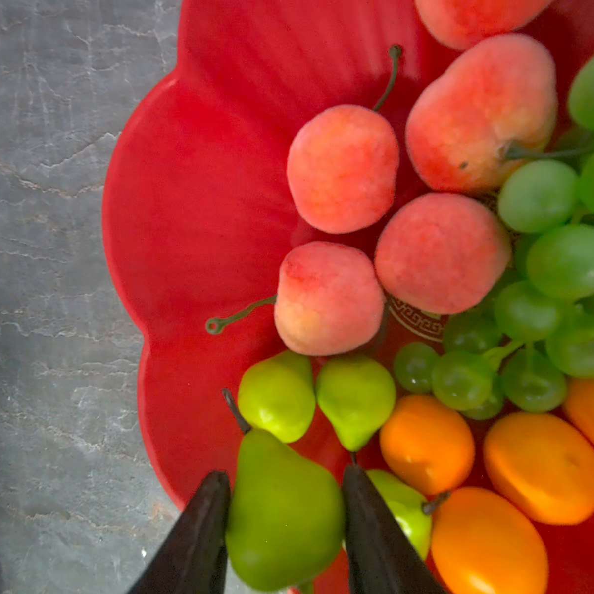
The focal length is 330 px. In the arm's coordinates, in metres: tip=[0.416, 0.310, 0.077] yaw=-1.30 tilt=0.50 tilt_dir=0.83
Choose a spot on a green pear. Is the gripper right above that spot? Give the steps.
Green pear: at (286, 508)
Spot straight below the gripper: (288, 486)
Gap right in the image ≈ 0.005 m
Gap up in the image ≈ 0.006 m, ignoring height (the point only appears below the landing spot because of the viewpoint)
Image right, in the arm's axes = (cos(yaw), sin(yaw)) = (cos(-1.30), sin(-1.30)) = (0.267, -0.964)
Image up, in the arm's axes = (-sin(yaw), cos(yaw)) = (0.964, 0.267)
Move = gap right × image right + gap up × image up = 0.005 × (0.267, -0.964) + 0.006 × (0.964, 0.267) = (0.007, -0.003) m
Target = tip + move = (0.416, 0.310) + (0.007, -0.003) = (0.423, 0.307) m
Length of the move = √(0.007² + (-0.003)²) = 0.008 m
Lined up (within 0.02 m)? 0.008 < 0.02, so yes
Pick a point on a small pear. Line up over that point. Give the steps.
Small pear: at (276, 386)
Spot straight below the gripper: (288, 486)
Gap right in the image ≈ -0.013 m
Gap up in the image ≈ 0.018 m
Image right, in the arm's axes = (cos(yaw), sin(yaw)) = (cos(-1.30), sin(-1.30)) = (0.267, -0.964)
Image up, in the arm's axes = (-sin(yaw), cos(yaw)) = (0.964, 0.267)
Move = gap right × image right + gap up × image up = -0.013 × (0.267, -0.964) + 0.018 × (0.964, 0.267) = (0.014, 0.017) m
Target = tip + move = (0.416, 0.310) + (0.014, 0.017) = (0.430, 0.327) m
Length of the move = √(0.014² + 0.017²) = 0.022 m
Lined up to begin with (within 0.02 m)? 0.022 ≥ 0.02, so no
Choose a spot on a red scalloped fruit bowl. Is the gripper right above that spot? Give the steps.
Red scalloped fruit bowl: at (204, 225)
Spot straight below the gripper: (288, 486)
Gap right in the image ≈ -0.044 m
Gap up in the image ≈ 0.076 m
Image right, in the arm's axes = (cos(yaw), sin(yaw)) = (cos(-1.30), sin(-1.30)) = (0.267, -0.964)
Image up, in the arm's axes = (-sin(yaw), cos(yaw)) = (0.964, 0.267)
Move = gap right × image right + gap up × image up = -0.044 × (0.267, -0.964) + 0.076 × (0.964, 0.267) = (0.062, 0.063) m
Target = tip + move = (0.416, 0.310) + (0.062, 0.063) = (0.478, 0.373) m
Length of the move = √(0.062² + 0.063²) = 0.088 m
Lined up (within 0.02 m)? 0.088 ≥ 0.02, so no
